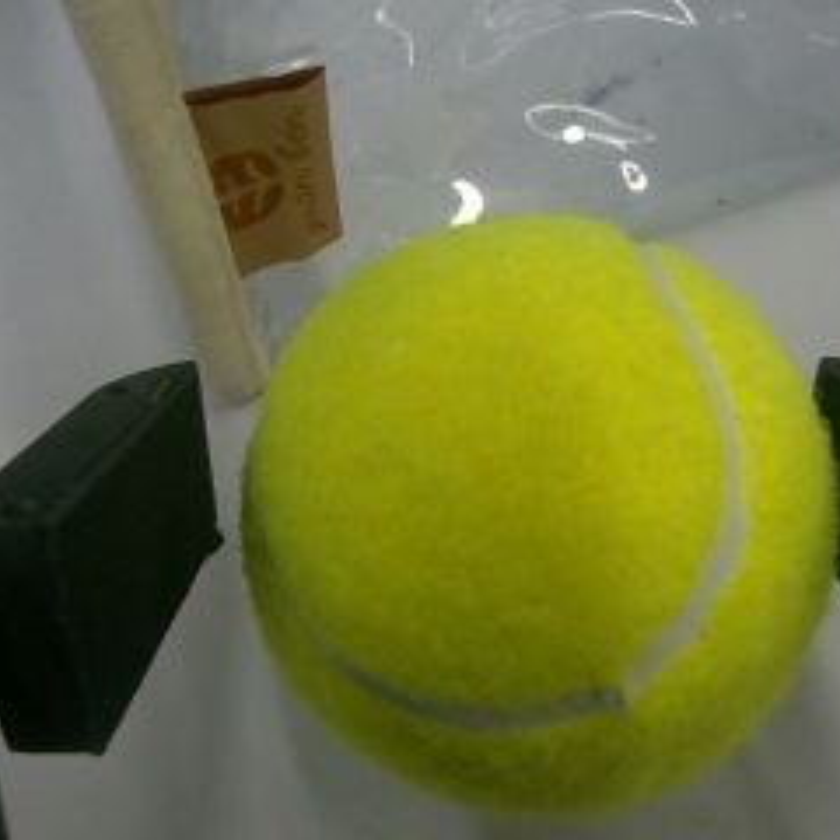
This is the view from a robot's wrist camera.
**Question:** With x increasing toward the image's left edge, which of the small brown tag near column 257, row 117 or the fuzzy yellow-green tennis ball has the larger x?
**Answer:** The small brown tag

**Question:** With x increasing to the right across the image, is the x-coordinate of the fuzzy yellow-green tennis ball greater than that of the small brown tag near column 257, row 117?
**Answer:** Yes

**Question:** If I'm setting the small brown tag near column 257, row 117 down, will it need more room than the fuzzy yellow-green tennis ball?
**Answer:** No

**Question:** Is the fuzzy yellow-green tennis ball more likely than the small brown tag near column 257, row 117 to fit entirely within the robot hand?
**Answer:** No

